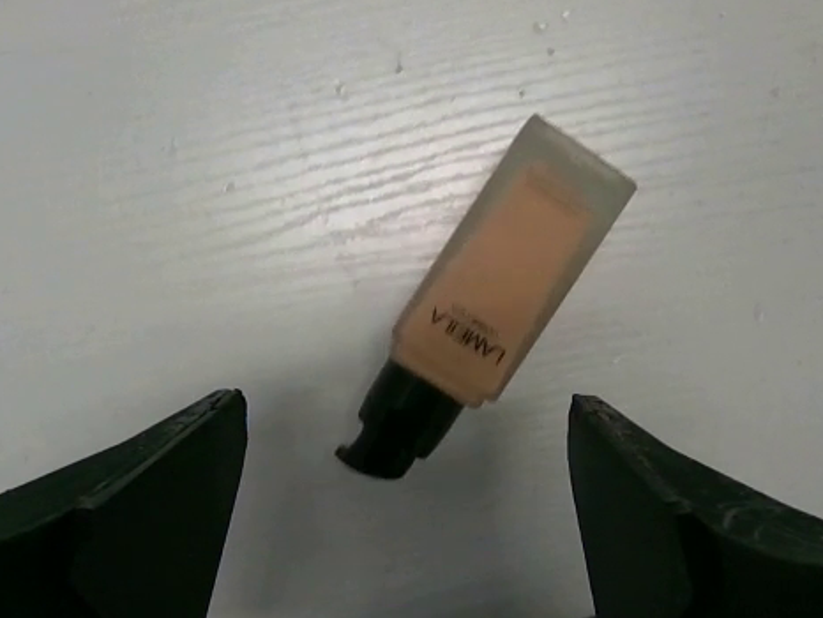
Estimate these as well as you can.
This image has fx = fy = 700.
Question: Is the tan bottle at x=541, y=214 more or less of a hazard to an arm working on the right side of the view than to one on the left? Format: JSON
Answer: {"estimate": "more"}

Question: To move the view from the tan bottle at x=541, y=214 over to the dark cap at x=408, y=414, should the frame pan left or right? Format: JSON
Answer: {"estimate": "left"}

